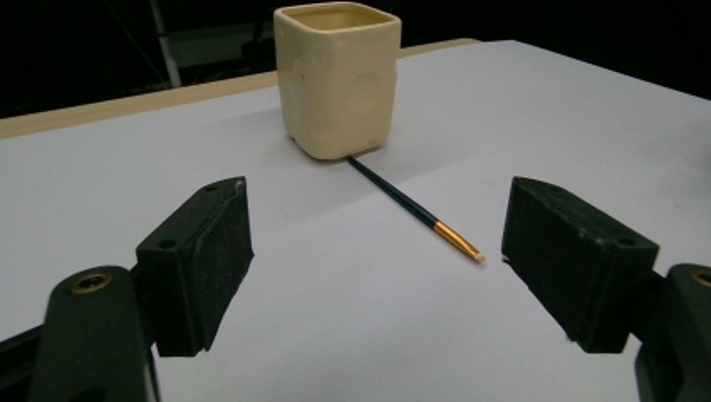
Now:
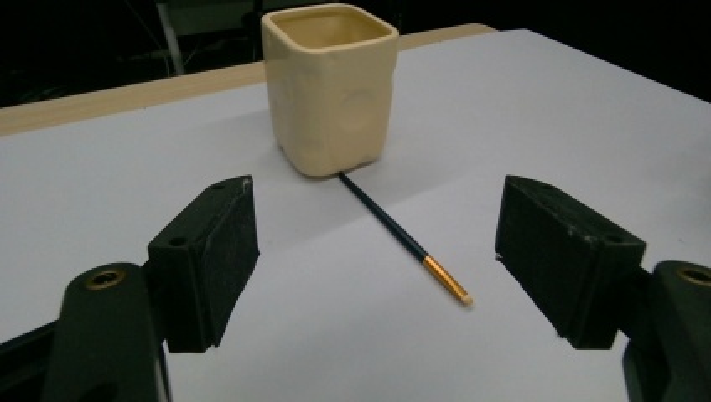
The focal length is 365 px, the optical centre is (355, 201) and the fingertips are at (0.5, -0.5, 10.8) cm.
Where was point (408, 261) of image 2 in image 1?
[418, 229]
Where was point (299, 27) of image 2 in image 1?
[308, 22]
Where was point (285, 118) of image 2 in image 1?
[297, 103]
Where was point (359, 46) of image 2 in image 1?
[366, 28]
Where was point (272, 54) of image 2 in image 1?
[284, 44]
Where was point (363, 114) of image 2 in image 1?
[370, 97]
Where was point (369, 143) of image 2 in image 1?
[376, 126]
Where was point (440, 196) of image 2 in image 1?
[445, 175]
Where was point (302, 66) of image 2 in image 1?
[314, 47]
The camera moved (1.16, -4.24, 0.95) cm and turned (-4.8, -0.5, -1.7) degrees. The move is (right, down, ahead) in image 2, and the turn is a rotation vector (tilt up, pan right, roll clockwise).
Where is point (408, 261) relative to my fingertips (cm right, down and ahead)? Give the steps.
In image 1: (418, 229)
Lens distortion: small
Corrected for the turn = (418, 229) rotated by (4.8, 0.5, 1.7) degrees = (421, 200)
Shift in y = 200 − 261 = -61 px
Pixels from centre = 200 − 201 = -1 px
Depth = (focal length × move down − pixels from centre × move ahead) / shift = (365 × (-4.24) − (-1) × 0.95) / (-61) = (-1547.6 − (-0.95)) / (-61) = -1546.65 / (-61) = 25.4 cm
Right of the camera = (x − centre x) × depth / focal length = (408 − 355) × 25.4 / 365 = 3.7 cm
Down from the camera = (y − centre y) × depth / focal length = (261 − 201) × 25.4 / 365 = 4.2 cm
Offset = (right, down, depth) − fingertips = (3.7, 4.2, 25.4) − (0.5, -0.5, 10.8) = (3.2, 4.7, 14.6) cm
Between the fingers? no
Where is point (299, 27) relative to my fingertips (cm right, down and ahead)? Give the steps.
In image 1: (308, 22)
Lens distortion: small
Corrected for the turn = (308, 22) rotated by (4.8, 0.5, 1.7) degrees = (315, -19)
Shift in y = -19 − 27 = -46 px
Pixels from centre = -19 − 201 = -220 px
Depth = (focal length × move down − pixels from centre × move ahead) / shift = (365 × (-4.24) − (-220) × 0.95) / (-46) = (-1547.6 − (-209)) / (-46) = -1338.6 / (-46) = 29.1 cm
Right of the camera = (x − centre x) × depth / focal length = (299 − 355) × 29.1 / 365 = -4.5 cm
Down from the camera = (y − centre y) × depth / focal length = (27 − 201) × 29.1 / 365 = -13.9 cm
Offset = (right, down, depth) − fingertips = (-4.5, -13.9, 29.1) − (0.5, -0.5, 10.8) = (-5.0, -13.4, 18.3) cm
Between the fingers? no
